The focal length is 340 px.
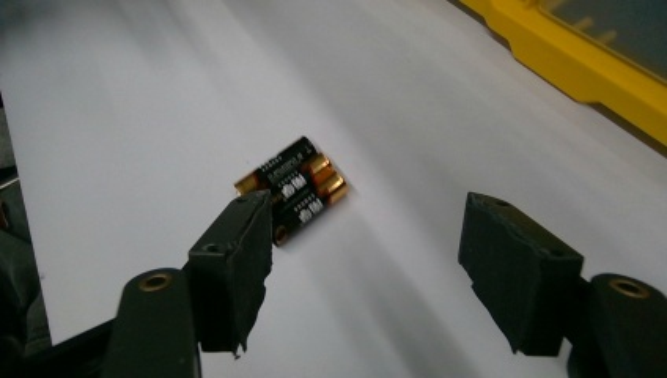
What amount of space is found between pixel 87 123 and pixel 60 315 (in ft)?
0.443

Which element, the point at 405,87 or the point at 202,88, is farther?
the point at 202,88

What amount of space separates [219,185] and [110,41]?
188 mm

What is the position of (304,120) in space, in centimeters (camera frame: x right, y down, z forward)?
(-1.8, -4.4, 21.7)

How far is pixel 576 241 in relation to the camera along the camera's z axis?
161 millimetres

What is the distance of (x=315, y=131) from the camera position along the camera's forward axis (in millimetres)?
212

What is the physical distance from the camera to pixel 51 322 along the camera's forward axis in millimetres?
182

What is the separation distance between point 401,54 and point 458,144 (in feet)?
0.261

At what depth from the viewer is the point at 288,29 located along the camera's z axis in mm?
259

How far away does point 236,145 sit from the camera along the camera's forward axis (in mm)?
217

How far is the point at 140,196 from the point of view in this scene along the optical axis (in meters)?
0.210

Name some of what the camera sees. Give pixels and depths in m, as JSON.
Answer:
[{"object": "batteries", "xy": [291, 189], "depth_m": 0.184}]

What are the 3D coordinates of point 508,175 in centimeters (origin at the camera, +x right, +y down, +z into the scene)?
(9.4, -0.8, 18.1)

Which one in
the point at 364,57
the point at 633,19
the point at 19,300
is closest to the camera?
the point at 633,19

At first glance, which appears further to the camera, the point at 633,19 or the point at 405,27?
the point at 405,27

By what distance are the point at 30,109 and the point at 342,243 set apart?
10.51 inches

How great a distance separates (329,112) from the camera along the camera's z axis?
217mm

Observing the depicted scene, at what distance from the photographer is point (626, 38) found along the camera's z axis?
0.555 feet
